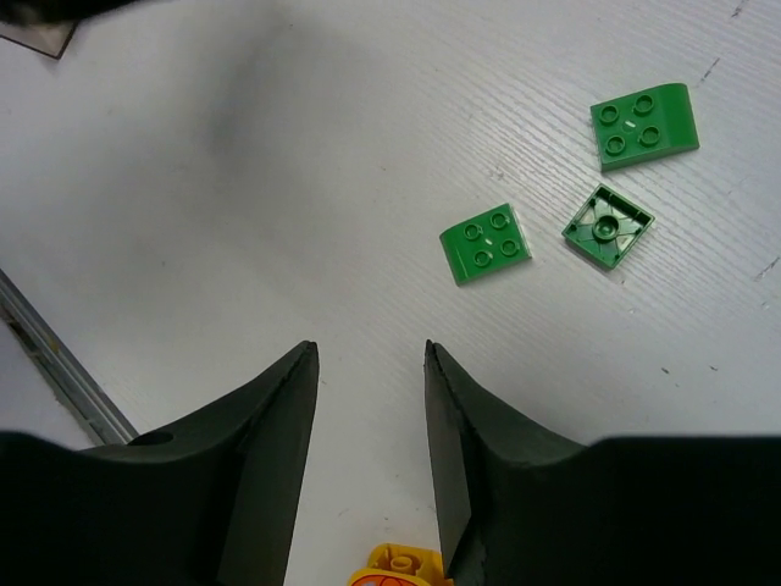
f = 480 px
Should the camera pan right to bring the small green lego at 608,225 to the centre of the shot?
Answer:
yes
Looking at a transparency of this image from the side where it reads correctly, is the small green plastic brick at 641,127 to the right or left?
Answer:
right
